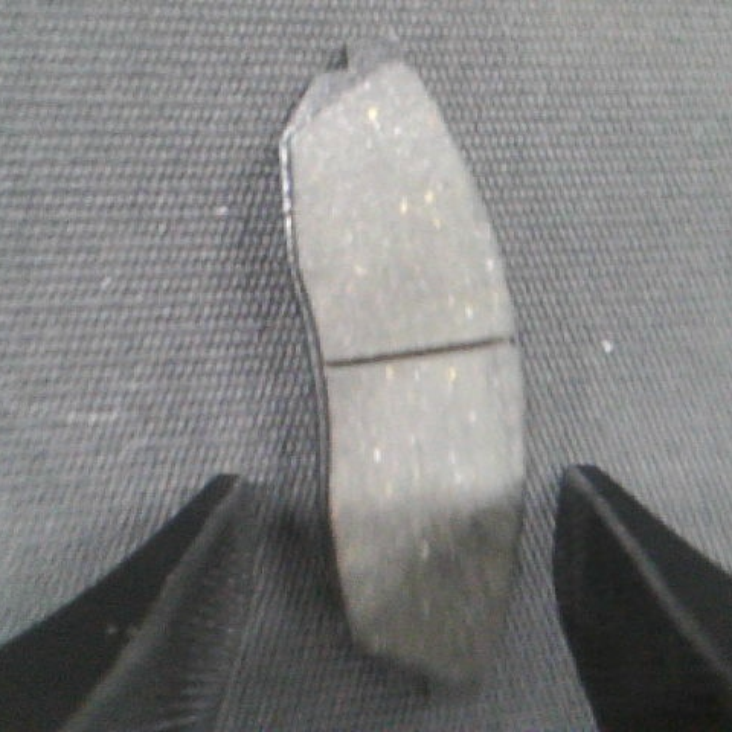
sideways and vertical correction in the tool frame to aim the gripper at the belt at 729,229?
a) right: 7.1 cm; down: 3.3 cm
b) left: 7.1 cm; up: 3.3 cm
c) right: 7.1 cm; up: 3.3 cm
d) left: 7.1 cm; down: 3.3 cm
c
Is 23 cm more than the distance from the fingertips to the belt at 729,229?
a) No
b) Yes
b
